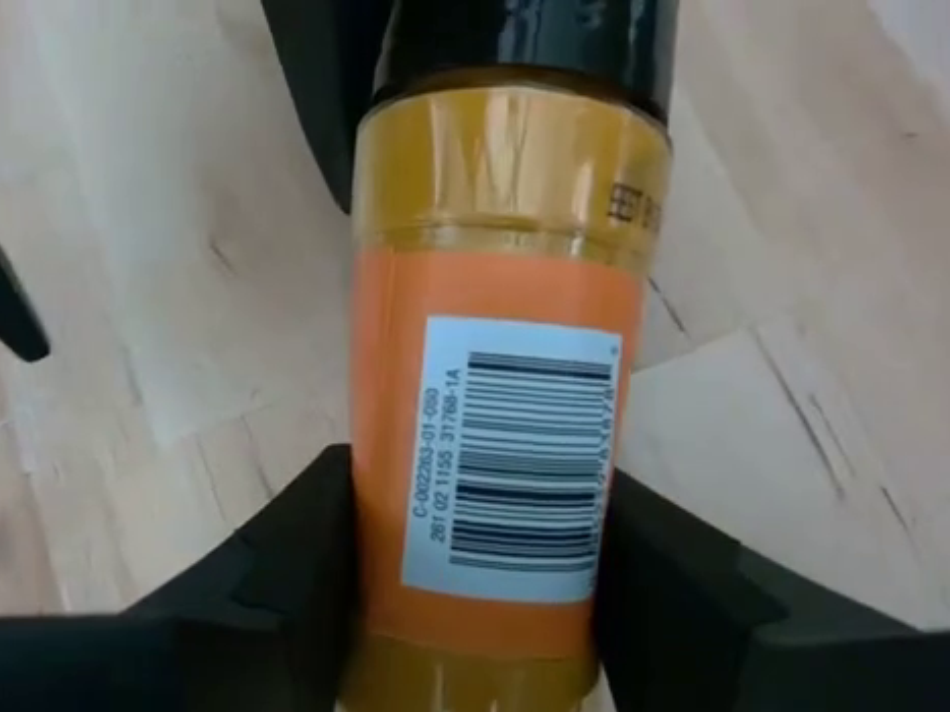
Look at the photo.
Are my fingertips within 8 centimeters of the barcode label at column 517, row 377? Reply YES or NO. YES
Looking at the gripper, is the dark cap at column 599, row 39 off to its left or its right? To reach the dark cap at column 599, row 39, the hand has to go right.
